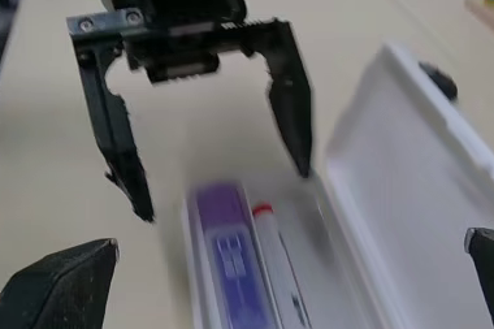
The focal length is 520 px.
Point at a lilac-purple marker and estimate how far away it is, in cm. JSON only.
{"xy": [248, 325], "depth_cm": 25.3}
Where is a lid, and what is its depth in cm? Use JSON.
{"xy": [414, 178], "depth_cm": 23.5}
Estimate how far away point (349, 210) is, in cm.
29.0
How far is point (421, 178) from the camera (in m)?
0.229
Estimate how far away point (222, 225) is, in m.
0.293
